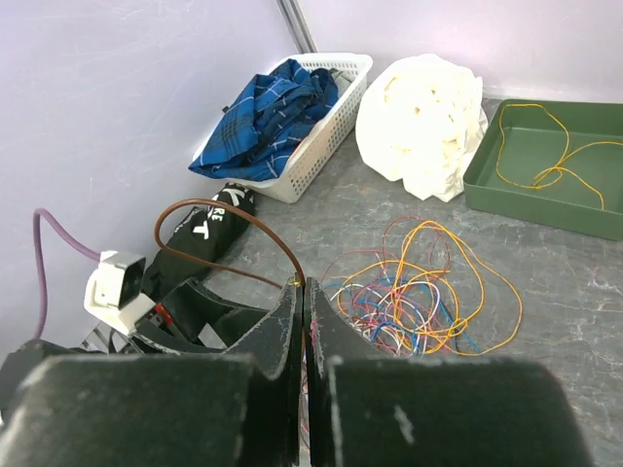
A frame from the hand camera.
In reality, the blue checked cloth at pixel (279, 106) is 13cm wide.
The segment joining the green tray at pixel (568, 204) and the blue checked cloth at pixel (279, 106) has a length of 43cm.
